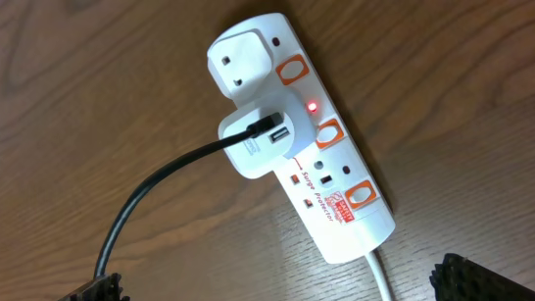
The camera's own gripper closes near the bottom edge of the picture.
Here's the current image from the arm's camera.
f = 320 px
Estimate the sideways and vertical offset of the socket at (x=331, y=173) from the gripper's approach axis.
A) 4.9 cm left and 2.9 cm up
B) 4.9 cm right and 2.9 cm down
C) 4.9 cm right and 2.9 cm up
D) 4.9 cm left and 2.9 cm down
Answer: B
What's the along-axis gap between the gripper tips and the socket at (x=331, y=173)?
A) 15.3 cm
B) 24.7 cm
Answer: A
